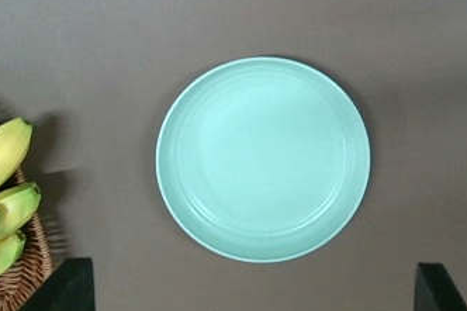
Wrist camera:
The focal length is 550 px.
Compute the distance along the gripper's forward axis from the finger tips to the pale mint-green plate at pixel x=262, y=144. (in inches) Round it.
14 in
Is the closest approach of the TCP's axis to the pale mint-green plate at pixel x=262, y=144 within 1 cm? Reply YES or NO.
NO
